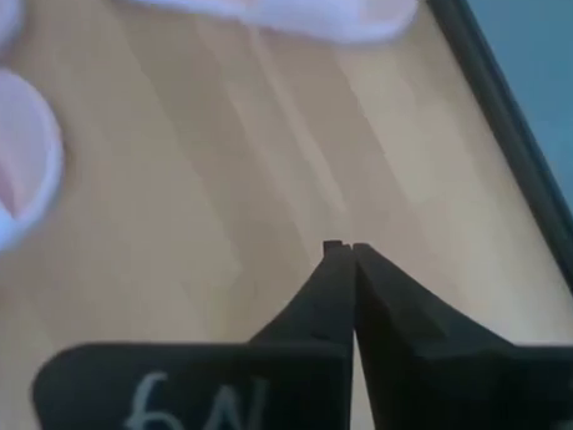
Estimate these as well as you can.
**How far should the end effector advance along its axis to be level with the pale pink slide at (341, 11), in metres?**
about 0.238 metres

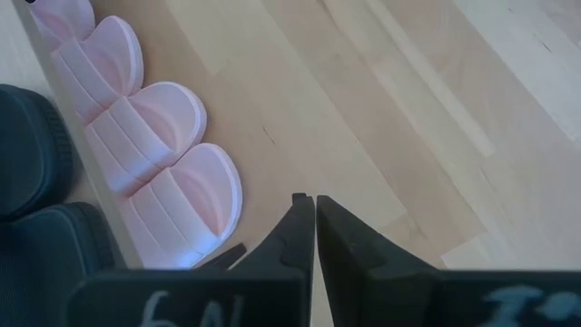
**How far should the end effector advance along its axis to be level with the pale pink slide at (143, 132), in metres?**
about 0.226 metres

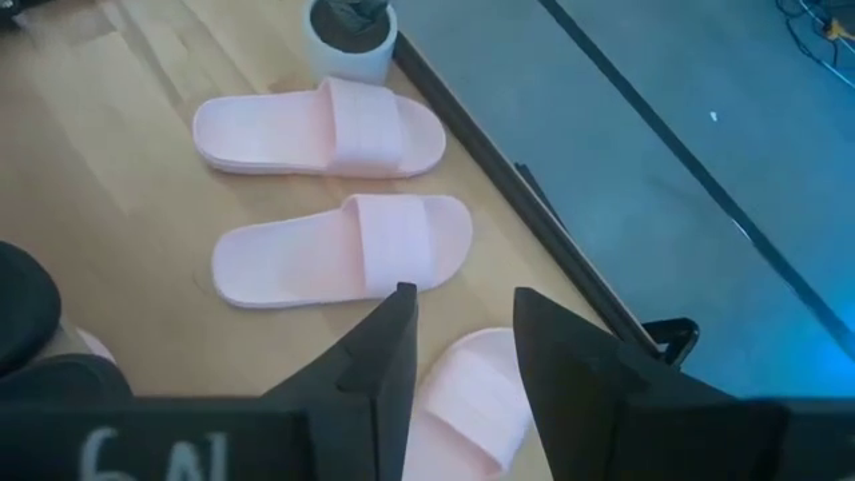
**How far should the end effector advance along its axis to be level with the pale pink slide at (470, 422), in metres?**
about 0.196 metres

